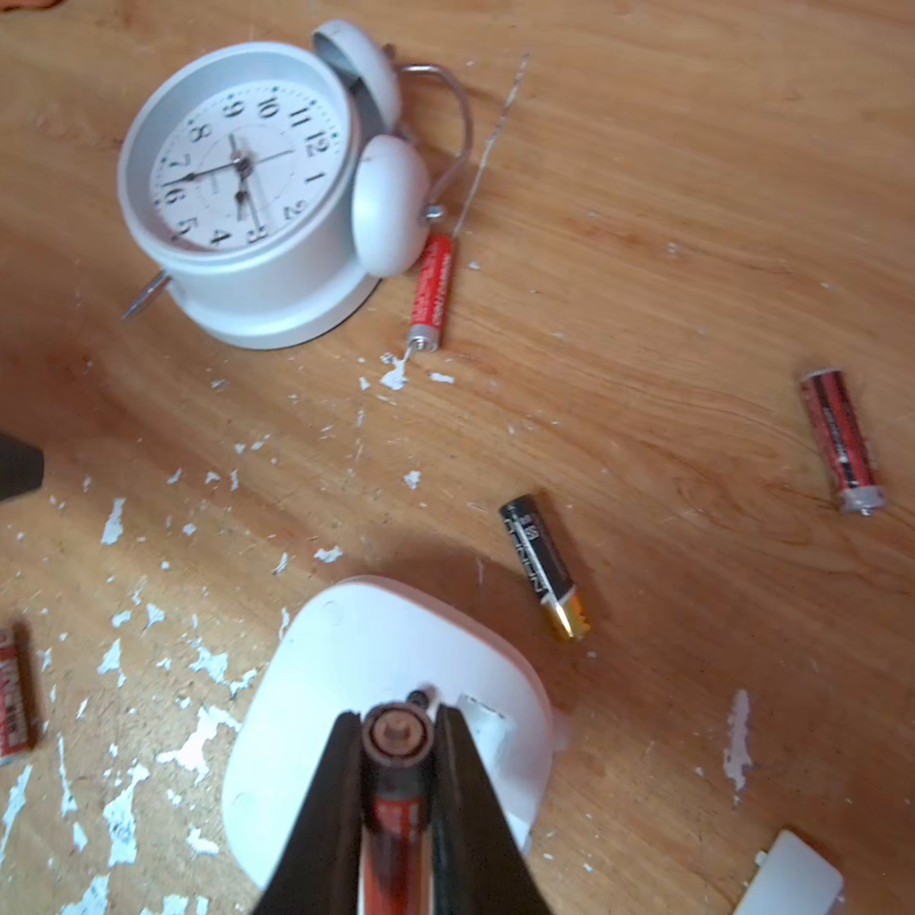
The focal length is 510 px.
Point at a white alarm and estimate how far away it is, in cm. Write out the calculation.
Position in the image: (276, 188)
Edge pixels: (134, 122), (419, 252)
Size in the image = √((419 − 134)² + (252 − 122)²) = 313 px
Physical size ≈ 13.3 cm
Depth = focal length × physical size / size in the image = 510 × 13.3 / 313 = 21.7 cm
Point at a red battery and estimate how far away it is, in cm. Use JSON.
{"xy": [825, 395], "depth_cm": 18.2}
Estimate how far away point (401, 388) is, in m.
0.224
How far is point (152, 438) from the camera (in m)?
0.239
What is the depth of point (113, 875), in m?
0.192
